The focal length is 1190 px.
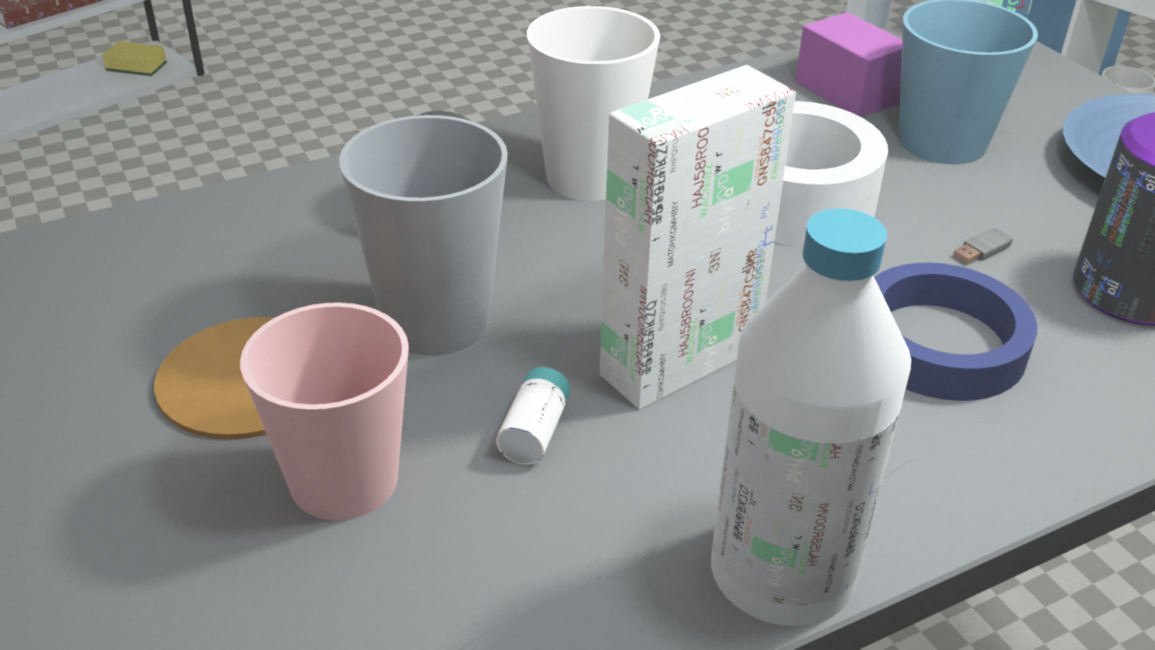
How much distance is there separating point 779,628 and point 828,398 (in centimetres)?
13.8

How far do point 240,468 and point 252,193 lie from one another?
0.885 feet

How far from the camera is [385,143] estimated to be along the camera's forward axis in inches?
26.65

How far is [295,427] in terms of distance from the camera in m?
0.541

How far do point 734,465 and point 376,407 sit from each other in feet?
0.539

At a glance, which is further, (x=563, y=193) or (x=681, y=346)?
(x=563, y=193)

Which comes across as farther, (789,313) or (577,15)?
(577,15)

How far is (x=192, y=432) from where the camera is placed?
2.091ft

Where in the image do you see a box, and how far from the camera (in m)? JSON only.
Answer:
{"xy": [690, 228], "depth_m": 0.601}

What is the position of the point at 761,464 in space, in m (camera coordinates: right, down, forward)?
(0.076, 0.058, 0.495)

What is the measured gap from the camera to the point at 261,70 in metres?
2.564

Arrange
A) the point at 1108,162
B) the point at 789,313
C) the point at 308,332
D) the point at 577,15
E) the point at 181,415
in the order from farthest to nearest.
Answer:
the point at 1108,162
the point at 577,15
the point at 181,415
the point at 308,332
the point at 789,313

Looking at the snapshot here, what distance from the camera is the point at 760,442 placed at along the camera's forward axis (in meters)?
0.489

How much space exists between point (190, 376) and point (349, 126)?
1.779 meters

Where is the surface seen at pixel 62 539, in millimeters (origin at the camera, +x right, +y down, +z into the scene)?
(-250, 104, 579)

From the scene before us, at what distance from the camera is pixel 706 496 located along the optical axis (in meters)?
0.608

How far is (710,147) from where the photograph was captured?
1.898 feet

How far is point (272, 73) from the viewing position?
255.3 cm
